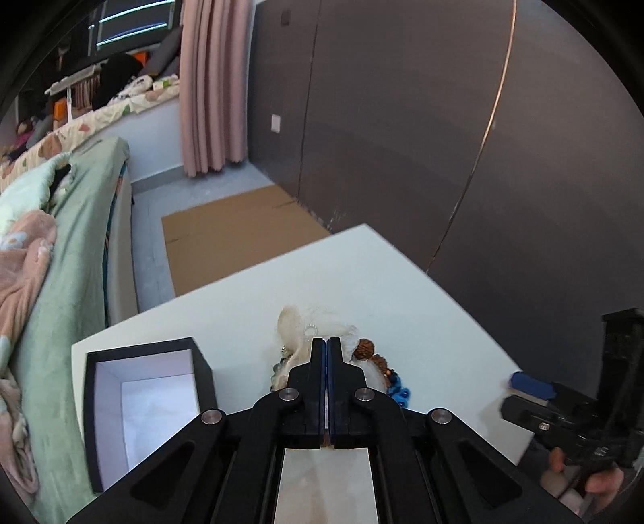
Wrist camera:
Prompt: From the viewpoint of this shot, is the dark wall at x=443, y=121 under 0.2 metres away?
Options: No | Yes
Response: No

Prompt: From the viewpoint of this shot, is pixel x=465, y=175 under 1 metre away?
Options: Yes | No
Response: Yes

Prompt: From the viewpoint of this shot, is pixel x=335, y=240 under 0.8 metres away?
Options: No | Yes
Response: Yes

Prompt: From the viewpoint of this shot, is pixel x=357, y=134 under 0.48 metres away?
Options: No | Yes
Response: No

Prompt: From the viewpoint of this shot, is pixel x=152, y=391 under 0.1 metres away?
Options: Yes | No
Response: No

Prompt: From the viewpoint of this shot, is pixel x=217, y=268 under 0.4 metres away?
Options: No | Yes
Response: No

